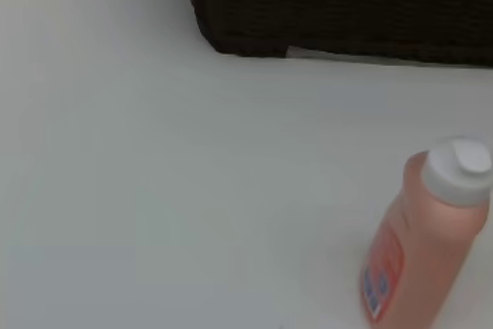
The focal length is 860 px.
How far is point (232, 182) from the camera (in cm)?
47.2
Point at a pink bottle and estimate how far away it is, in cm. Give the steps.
Pixel: (432, 223)
Endpoints: (384, 218), (467, 254)
Size in pixels = √((467 - 384)² + (254 - 218)²) = 90 px
True size ≈ 3.9 cm
Distance = focal length · true size / size in pixels = 860 · 3.9 / 90 = 37.3 cm
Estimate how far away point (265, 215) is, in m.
0.459
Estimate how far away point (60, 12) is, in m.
0.558
